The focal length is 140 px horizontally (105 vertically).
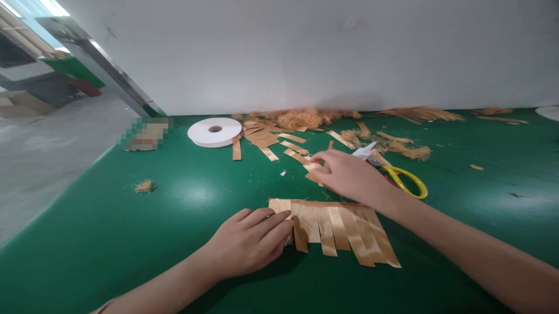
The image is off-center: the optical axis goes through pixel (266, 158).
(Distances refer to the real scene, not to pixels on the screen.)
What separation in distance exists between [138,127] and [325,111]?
580 mm

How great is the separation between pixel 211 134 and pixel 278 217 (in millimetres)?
328

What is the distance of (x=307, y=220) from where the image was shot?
24.0 centimetres

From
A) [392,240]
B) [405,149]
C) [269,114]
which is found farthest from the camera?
[269,114]

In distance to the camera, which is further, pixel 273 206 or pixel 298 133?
pixel 298 133

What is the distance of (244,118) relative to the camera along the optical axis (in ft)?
1.527

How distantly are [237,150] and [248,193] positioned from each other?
154 mm

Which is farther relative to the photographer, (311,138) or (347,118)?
(347,118)

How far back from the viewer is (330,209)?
0.254 meters

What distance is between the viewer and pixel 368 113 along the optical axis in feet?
1.566

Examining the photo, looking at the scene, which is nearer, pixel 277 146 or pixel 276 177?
pixel 276 177

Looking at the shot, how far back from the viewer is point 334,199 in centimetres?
26.7

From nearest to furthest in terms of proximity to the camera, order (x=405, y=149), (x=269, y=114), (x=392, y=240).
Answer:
1. (x=392, y=240)
2. (x=405, y=149)
3. (x=269, y=114)

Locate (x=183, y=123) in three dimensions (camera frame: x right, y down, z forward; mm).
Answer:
(-245, -139, 418)

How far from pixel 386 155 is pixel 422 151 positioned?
82 millimetres

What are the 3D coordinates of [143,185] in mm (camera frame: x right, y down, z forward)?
(-252, 72, 290)

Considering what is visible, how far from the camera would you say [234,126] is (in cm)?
41.0

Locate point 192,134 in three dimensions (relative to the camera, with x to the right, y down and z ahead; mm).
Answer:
(-205, -90, 392)

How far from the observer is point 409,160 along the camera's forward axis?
1.092 feet

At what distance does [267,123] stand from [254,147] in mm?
135

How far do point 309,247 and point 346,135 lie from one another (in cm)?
34.6

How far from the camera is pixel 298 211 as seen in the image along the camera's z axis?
0.252 m

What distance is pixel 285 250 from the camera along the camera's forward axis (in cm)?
20.3
